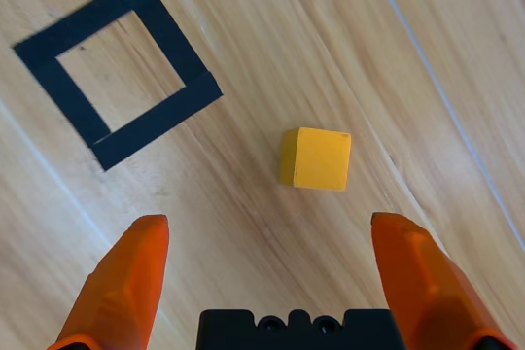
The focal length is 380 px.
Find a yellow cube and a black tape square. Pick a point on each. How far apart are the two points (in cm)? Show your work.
Yellow cube: pixel (314, 158), depth ≈ 25.8 cm
Black tape square: pixel (159, 120), depth ≈ 27.5 cm
Offset in the image plane ≈ 11.3 cm
Depth offset = 27.5 - 25.8 = 1.7 cm
Distance = √(offset in the image plane² + depth offset²) = √(11.3² + 1.7²) = 11.4 cm
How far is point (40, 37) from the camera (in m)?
0.256
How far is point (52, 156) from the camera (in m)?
0.264
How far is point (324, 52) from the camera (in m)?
0.292
